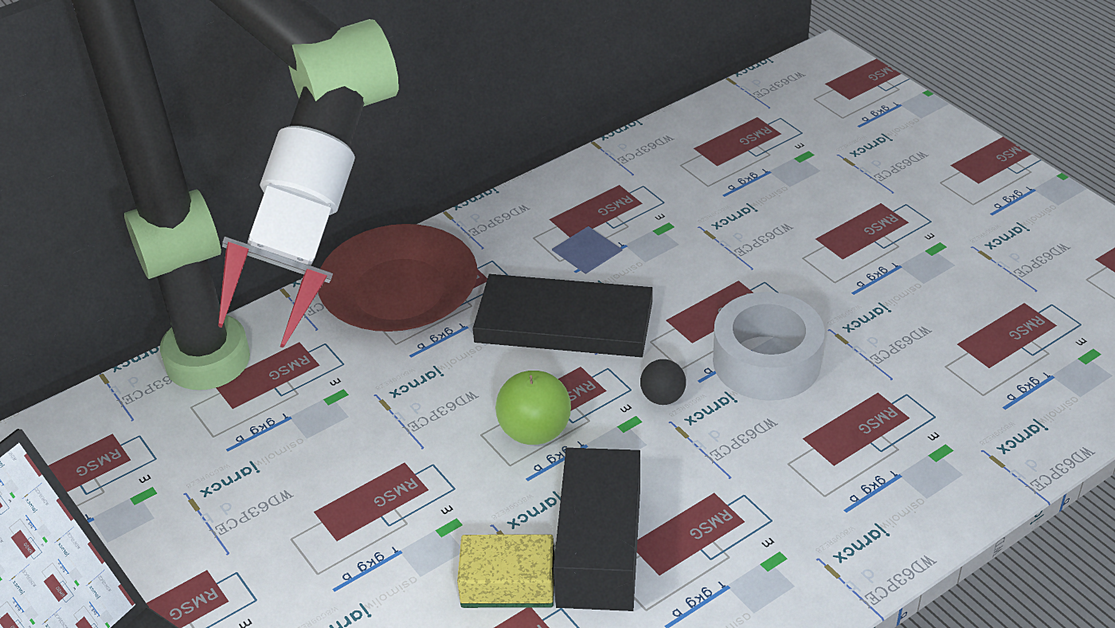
Prompt: The plate near (398, 277) is how far from the camera?
Response: 1.74 metres

Prompt: The sponge near (506, 571) is how far from the camera?
Response: 1.39 metres

Prompt: What's the z-distance of the tile near (587, 249) from the camera?
Response: 1.76 metres

Prompt: Pick the nearer of the spot at (221, 586) and the spot at (586, 244).
Response: the spot at (221, 586)

